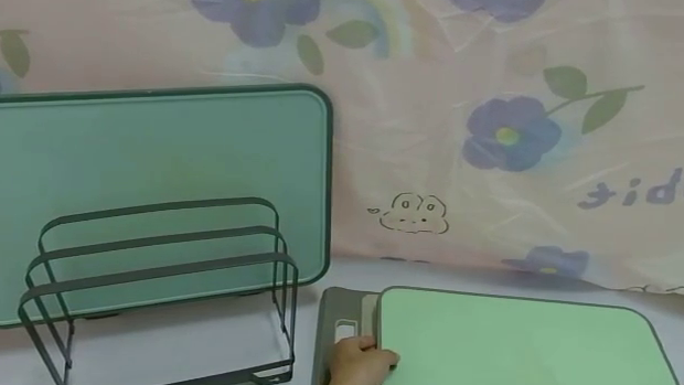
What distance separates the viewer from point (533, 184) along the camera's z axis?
24.05 inches

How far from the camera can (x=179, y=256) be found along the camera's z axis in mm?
648

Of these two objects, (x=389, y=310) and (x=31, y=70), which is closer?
(x=31, y=70)

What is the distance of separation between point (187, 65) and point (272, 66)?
84 millimetres

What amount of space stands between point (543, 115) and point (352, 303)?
0.352 m

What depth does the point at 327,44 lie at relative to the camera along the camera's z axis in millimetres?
500

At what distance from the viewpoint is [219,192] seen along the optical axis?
55.5cm

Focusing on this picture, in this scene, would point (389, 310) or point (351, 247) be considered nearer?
point (389, 310)

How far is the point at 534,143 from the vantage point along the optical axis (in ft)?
1.859

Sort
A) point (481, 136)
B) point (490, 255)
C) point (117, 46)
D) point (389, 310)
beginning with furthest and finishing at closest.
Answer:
point (490, 255)
point (389, 310)
point (481, 136)
point (117, 46)

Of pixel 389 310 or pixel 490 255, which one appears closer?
pixel 389 310

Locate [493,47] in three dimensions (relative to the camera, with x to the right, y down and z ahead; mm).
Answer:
(141, -150, 485)

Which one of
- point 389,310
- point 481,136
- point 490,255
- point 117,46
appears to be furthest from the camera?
point 490,255

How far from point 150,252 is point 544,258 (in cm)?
51.8

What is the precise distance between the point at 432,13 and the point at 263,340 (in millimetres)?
443

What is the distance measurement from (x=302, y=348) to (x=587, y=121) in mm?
430

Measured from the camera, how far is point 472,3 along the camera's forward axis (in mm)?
455

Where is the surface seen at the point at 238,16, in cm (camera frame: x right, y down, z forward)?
(-9.7, -18.3, 48.1)

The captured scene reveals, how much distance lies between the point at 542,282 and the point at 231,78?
549 mm

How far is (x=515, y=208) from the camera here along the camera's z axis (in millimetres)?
638

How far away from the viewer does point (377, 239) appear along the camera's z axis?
0.727 metres

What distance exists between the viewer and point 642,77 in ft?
1.664

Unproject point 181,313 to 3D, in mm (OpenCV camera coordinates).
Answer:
(-204, 171, 648)
